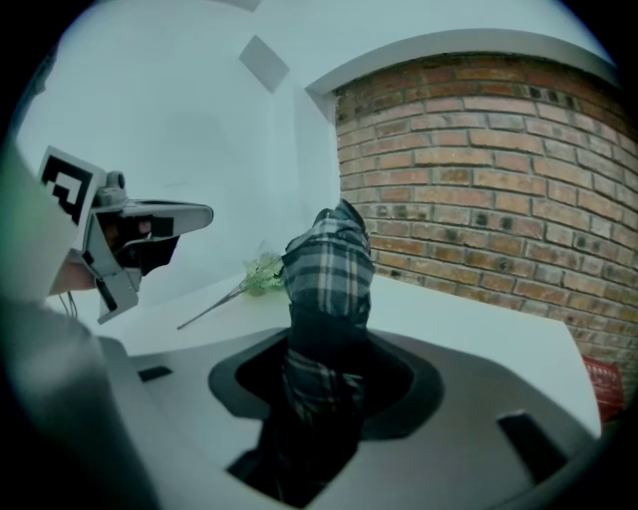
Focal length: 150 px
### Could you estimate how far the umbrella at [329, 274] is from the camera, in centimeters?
About 8.3 centimeters.

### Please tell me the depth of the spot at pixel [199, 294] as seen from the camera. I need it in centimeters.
Somewhere near 33.9 centimeters.

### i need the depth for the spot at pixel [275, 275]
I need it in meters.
Depth: 0.298 meters.

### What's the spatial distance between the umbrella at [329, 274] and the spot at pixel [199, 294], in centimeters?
Approximately 43.7 centimeters.

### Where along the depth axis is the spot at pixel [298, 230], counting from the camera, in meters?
I'd estimate 0.552 meters.

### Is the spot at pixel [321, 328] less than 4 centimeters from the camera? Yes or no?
No

